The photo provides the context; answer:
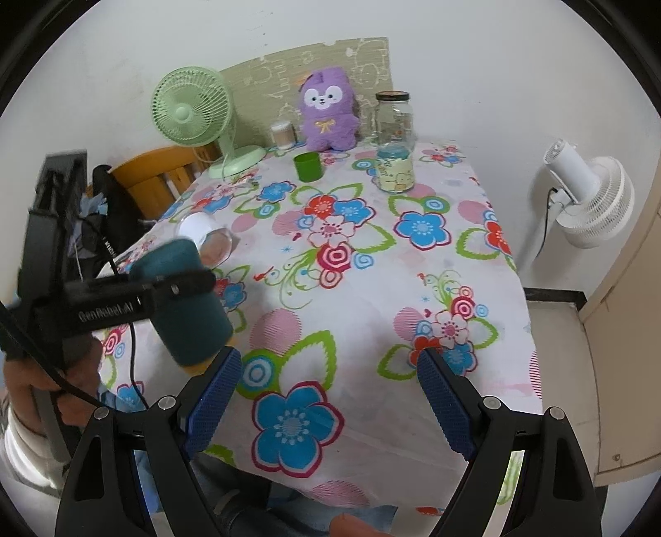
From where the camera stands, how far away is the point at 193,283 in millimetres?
166

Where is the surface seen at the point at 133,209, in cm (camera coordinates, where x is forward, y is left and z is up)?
(87.8, 89.6, 33.1)

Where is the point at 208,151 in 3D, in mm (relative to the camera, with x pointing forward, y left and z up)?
(673, 388, 417)

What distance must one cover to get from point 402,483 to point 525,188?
837mm

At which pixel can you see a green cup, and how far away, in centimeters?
(308, 165), 44.5 centimeters

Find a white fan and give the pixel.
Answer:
(587, 194)

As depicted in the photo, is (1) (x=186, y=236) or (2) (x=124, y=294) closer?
(2) (x=124, y=294)

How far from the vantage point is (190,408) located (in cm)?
6.8

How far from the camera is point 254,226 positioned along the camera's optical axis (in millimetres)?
404

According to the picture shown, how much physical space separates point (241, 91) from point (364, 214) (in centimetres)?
56.1

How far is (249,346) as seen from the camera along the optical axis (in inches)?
10.27

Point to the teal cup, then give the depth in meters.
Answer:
(186, 306), 0.167 meters

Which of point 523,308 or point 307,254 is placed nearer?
point 523,308

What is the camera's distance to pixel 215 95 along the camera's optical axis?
1.318 ft

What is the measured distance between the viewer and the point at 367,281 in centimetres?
29.0

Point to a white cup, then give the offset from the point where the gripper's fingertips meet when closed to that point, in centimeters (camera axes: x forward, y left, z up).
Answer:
(203, 231), offset (18.8, 17.5, 10.5)

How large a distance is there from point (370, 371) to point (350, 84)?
612 millimetres

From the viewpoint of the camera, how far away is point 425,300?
26.0 centimetres

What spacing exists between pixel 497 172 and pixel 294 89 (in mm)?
621

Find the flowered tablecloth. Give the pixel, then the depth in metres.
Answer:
(372, 269), 0.301 metres

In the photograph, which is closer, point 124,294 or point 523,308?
point 124,294

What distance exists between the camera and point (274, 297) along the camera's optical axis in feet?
0.983
